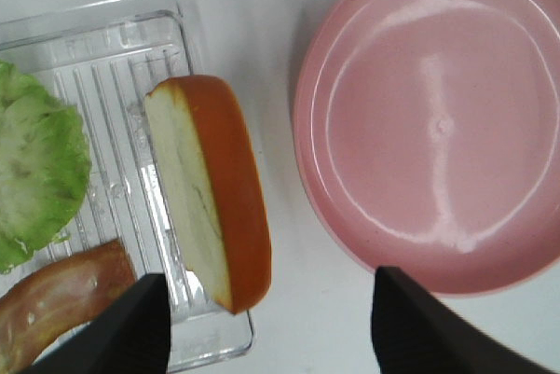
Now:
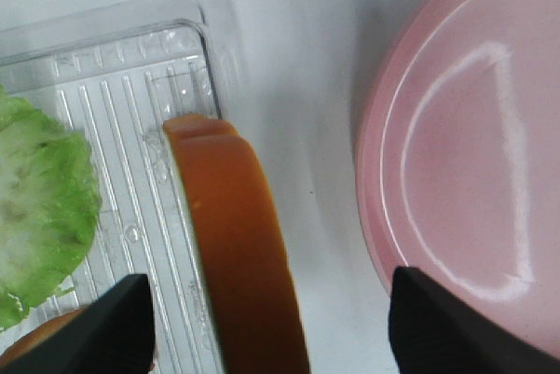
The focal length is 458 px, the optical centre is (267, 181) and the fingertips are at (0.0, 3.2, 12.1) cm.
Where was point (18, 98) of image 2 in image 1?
[27, 75]
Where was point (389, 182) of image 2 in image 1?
[317, 143]
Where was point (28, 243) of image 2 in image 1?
[32, 197]
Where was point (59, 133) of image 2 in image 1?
[58, 106]
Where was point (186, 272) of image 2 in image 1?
[163, 220]
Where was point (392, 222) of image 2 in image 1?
[323, 176]
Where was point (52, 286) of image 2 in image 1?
[51, 234]
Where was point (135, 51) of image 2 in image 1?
[120, 40]
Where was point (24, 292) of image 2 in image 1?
[29, 237]
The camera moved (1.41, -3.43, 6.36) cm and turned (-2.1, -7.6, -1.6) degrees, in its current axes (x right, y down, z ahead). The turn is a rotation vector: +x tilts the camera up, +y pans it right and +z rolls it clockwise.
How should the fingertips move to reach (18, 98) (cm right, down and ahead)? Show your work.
In image 1: (27, 75)
Lens distortion: small
Corrected for the turn = (27, 75) rotated by (2.1, 7.6, 1.6) degrees = (101, 58)
Parallax in x = 101 - 18 = 83 px
Pixels from centre = 101 - 267 = -166 px
Depth = (focal length * move right - pixels from centre * move ahead) / parallax = (458 * 1.41 - (-166) * 6.36) / 83 = (645.78 - (-1055.76)) / 83 = 1701.54 / 83 = 20.5 cm
Right of the camera = (x - centre x) * depth / focal length = (18 - 267) * 20.5 / 458 = -11.1 cm
Down from the camera = (y - centre y) * depth / focal length = (98 - 181) * 20.5 / 458 = -3.7 cm
Offset = (right, down, depth) - fingertips = (-11.1, -3.7, 20.5) - (0.0, 3.2, 12.1) = (-11.1, -6.9, 8.4) cm
Would the fingertips close on that exact spot? no
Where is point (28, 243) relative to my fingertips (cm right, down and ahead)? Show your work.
In image 1: (32, 197)
Lens distortion: small
Corrected for the turn = (32, 197) rotated by (2.1, 7.6, 1.6) degrees = (104, 174)
Parallax in x = 104 - 28 = 76 px
Pixels from centre = 104 - 267 = -163 px
Depth = (focal length * move right - pixels from centre * move ahead) / parallax = (458 * 1.41 - (-163) * 6.36) / 76 = (645.78 - (-1036.68)) / 76 = 1682.46 / 76 = 22.1 cm
Right of the camera ≈ -11.3 cm
Down from the camera ≈ 3.0 cm
Offset = (right, down, depth) - fingertips = (-11.3, 3.0, 22.1) - (0.0, 3.2, 12.1) = (-11.3, -0.2, 10.0) cm
Would the fingertips close on that exact spot? no
